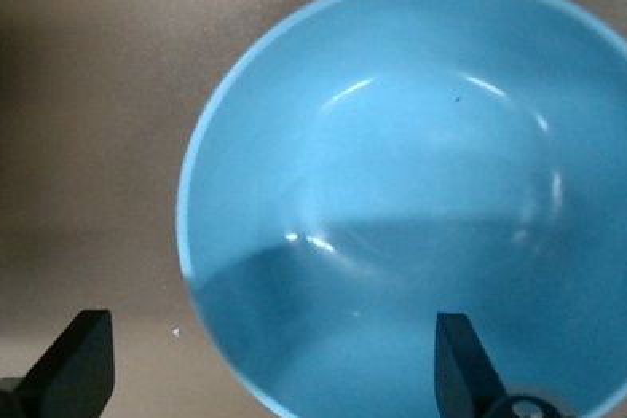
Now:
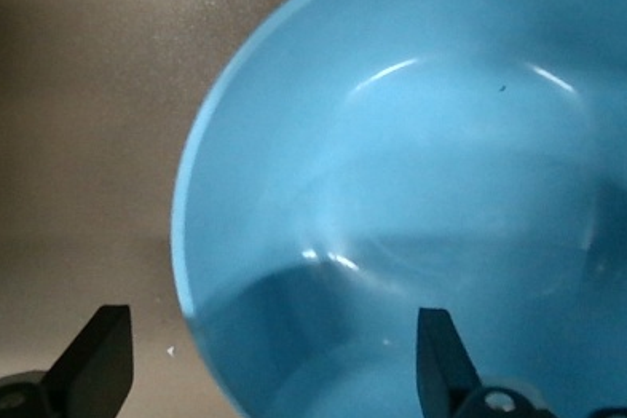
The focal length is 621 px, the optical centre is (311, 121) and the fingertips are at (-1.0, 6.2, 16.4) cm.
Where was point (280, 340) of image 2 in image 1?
[267, 310]
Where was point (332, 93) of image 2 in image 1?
[312, 104]
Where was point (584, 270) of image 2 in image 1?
[525, 253]
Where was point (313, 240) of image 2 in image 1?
[297, 229]
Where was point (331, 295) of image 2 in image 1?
[310, 273]
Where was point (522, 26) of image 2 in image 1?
[472, 49]
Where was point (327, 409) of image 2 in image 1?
[307, 368]
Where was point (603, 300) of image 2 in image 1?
[541, 276]
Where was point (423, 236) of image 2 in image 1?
[391, 228]
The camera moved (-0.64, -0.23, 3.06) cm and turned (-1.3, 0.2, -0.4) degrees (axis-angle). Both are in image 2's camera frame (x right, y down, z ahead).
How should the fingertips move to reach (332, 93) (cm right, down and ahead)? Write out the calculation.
Match in image 1: (312, 104)
Lens distortion: small
Corrected for the turn = (312, 104) rotated by (1.3, -0.2, 0.4) degrees = (310, 90)
Parallax in x = 310 − 332 = -22 px
Pixels from centre = 310 − 311 = -1 px
Depth = (focal length × move right − pixels from centre × move ahead) ÷ parallax = (621 × (-0.64) − (-1) × 3.06) ÷ (-22) = (-397.44 − (-3.06)) ÷ (-22) = -394.38 ÷ (-22) = 17.9 cm
Right of the camera = (x − centre x) × depth ÷ focal length = (332 − 311) × 17.9 ÷ 621 = 0.6 cm
Down from the camera = (y − centre y) × depth ÷ focal length = (93 − 121) × 17.9 ÷ 621 = -0.8 cm
Offset = (right, down, depth) − fingertips = (0.6, -0.8, 17.9) − (-1.0, 6.2, 16.4) = (1.6, -7.0, 1.5) cm
Would closing now pinch that exact spot? no
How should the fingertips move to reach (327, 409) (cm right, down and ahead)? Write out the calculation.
Match in image 1: (307, 368)
Lens distortion: small
Corrected for the turn = (307, 368) rotated by (1.3, -0.2, 0.4) degrees = (303, 352)
Parallax in y = 352 − 409 = -57 px
Pixels from centre = 352 − 121 = 231 px
Depth = (focal length × move down − pixels from centre × move ahead) ÷ parallax = (621 × (-0.23) − 231 × 3.06) ÷ (-57) = (-142.83 − 706.86) ÷ (-57) = -849.69 ÷ (-57) = 14.9 cm
Right of the camera = (x − centre x) × depth ÷ focal length = (327 − 311) × 14.9 ÷ 621 = 0.4 cm
Down from the camera = (y − centre y) × depth ÷ focal length = (409 − 121) × 14.9 ÷ 621 = 6.9 cm
Offset = (right, down, depth) − fingertips = (0.4, 6.9, 14.9) − (-1.0, 6.2, 16.4) = (1.4, 0.7, -1.5) cm
Would closing now pinch that exact spot? yes
